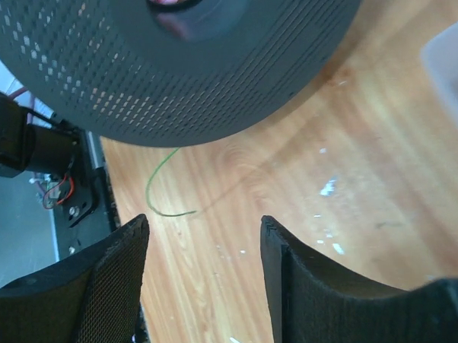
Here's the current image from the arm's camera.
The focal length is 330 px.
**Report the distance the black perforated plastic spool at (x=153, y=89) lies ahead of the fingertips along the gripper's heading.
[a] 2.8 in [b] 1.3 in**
a

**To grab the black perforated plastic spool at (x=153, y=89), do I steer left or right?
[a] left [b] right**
a

